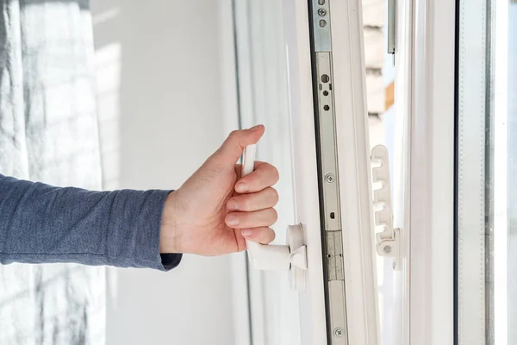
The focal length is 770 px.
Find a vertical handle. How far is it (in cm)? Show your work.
Location: (258, 249)
Opposite edges: (246, 147), (271, 269)
Span in pixels = sqrt((271 - 246)^2 + (269 - 147)^2) = 125 px
True span ≈ 12.7 cm
Depth = focal length * true span / span in pixels = 770 * 12.7 / 125 = 78.2 cm
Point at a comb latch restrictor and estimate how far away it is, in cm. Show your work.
Location: (384, 208)
Opposite edges: (377, 145), (394, 268)
Span in pixels = sqrt((394 - 377)^2 + (268 - 145)^2) = 124 px
True span ≈ 12.7 cm
Depth = focal length * true span / span in pixels = 770 * 12.7 / 124 = 78.9 cm
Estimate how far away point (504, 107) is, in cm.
66.9
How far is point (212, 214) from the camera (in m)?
0.89
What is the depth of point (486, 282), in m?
0.71
